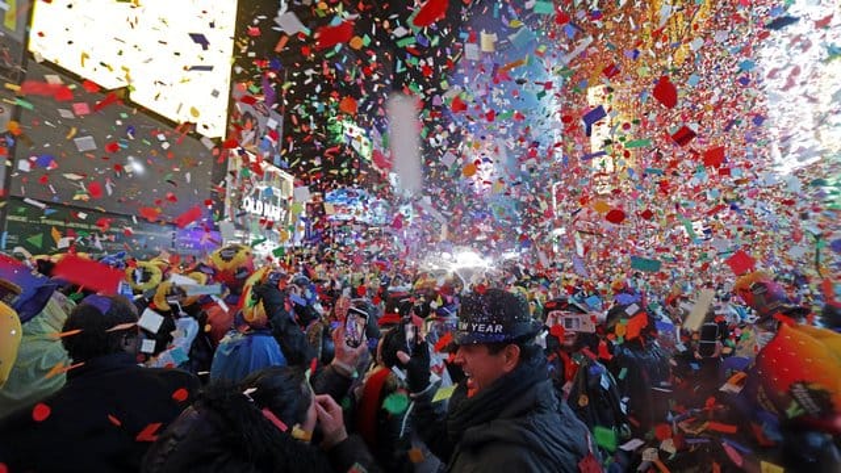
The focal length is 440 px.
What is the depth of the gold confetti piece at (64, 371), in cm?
261.1
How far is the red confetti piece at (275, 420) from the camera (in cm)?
150.3
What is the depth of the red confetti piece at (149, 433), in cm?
197.4
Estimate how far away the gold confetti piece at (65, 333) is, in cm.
215.6
